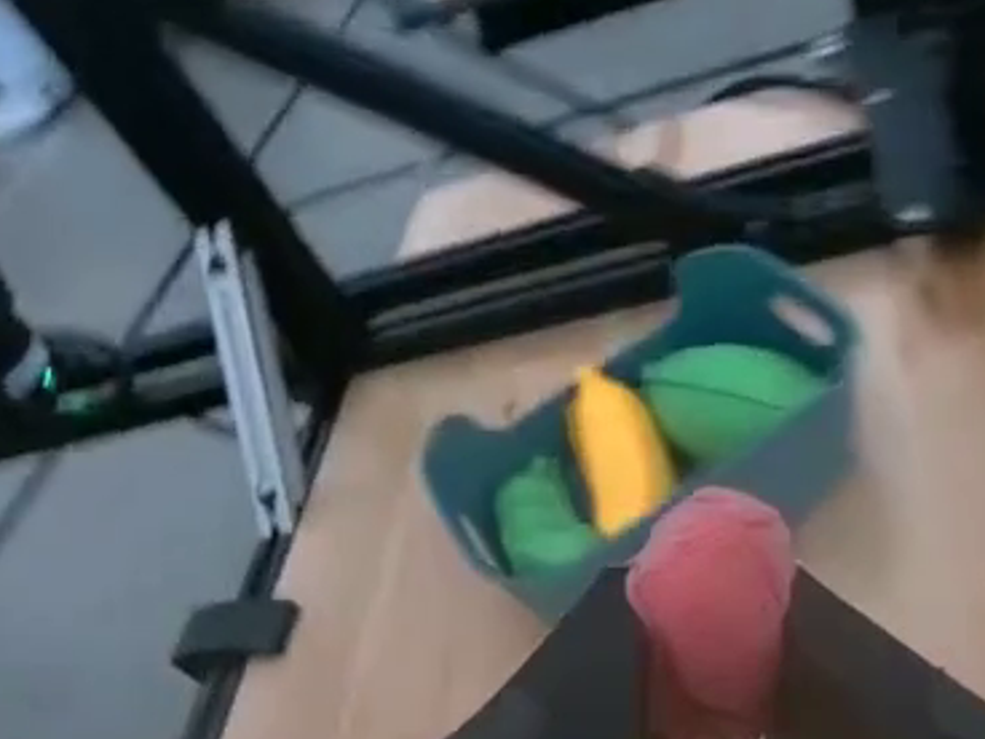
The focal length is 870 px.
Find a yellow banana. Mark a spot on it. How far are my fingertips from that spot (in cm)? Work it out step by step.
Where the fingertips would meet: at (706, 595), depth ≈ 10.9 cm
Yellow banana: at (614, 445), depth ≈ 32.3 cm
Forward = object depth − fingertip depth = 32.3 − 10.9 = 21.4 cm
Right of the fingertips ≈ -1.3 cm
Down from the fingertips ≈ -1.9 cm
Total distance = √(forward² + right² + down²) = √(21.4² + (-1.3)² + (-1.9)²) = 21.5 cm
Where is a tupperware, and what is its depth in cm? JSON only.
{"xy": [820, 325], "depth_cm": 33.2}
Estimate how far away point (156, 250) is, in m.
2.59
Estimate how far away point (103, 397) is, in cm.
54.4
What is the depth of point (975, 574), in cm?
28.5
